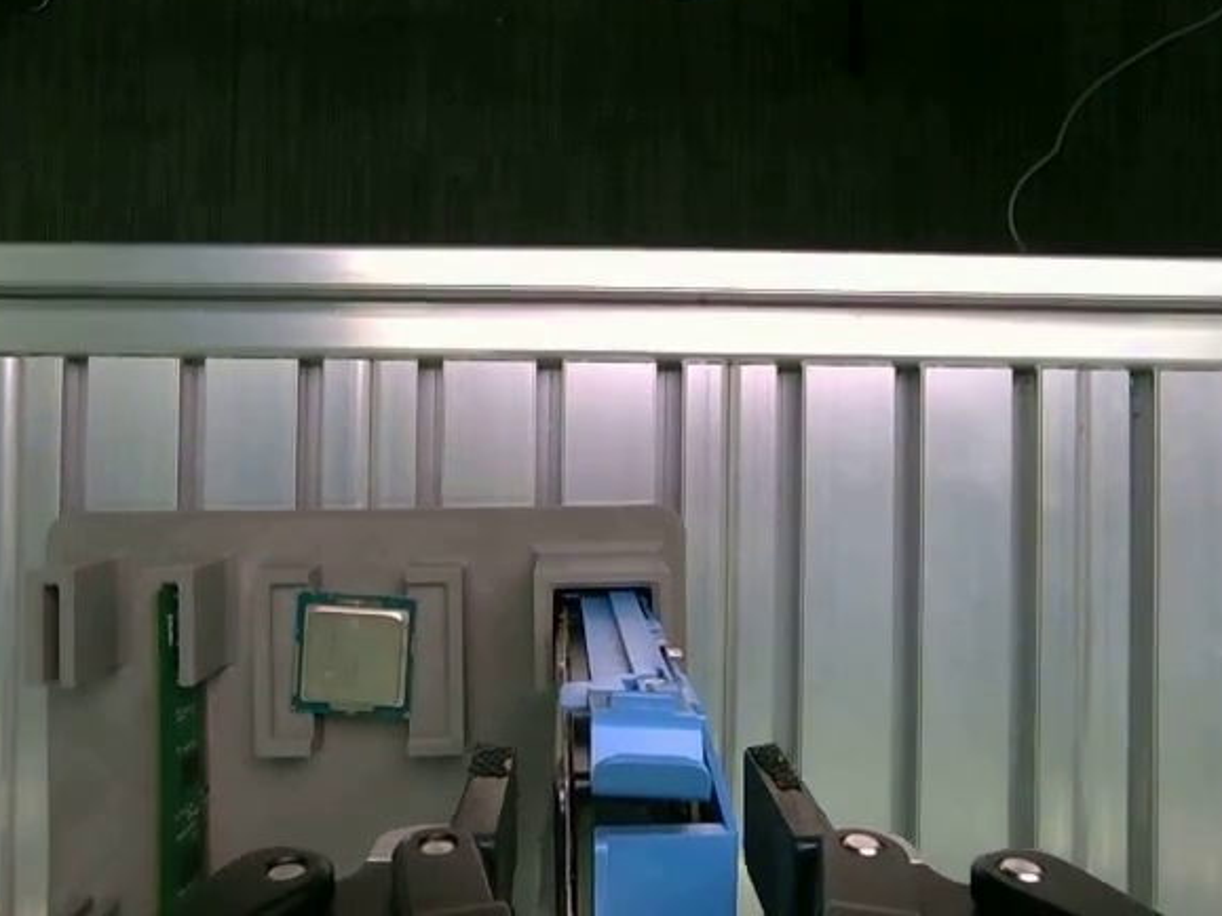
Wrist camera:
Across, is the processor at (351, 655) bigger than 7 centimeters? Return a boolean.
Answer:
False
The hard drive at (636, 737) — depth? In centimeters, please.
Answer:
11.4
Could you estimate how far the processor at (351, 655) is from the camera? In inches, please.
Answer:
10.0
